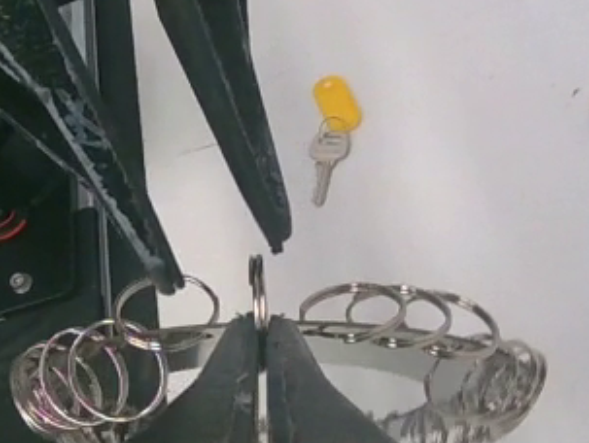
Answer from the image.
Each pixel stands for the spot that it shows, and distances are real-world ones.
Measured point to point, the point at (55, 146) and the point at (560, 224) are 12.6 in apart.
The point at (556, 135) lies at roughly 17.4 in from the camera.
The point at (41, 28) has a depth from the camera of 4.8 in.
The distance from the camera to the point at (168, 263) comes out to 5.4 in.
